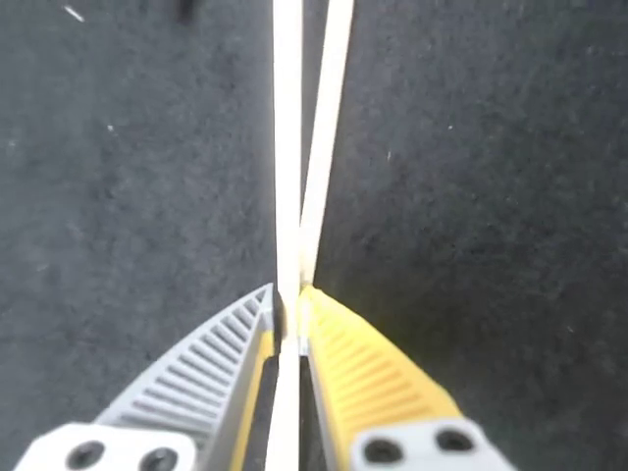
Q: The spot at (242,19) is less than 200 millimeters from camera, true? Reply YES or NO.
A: YES
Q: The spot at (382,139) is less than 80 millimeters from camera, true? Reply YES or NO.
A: NO
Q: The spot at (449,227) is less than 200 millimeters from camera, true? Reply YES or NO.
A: YES
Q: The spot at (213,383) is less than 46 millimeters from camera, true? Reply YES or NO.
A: NO
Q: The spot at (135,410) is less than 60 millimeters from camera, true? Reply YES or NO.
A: NO
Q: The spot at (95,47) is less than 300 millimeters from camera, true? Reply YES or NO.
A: YES
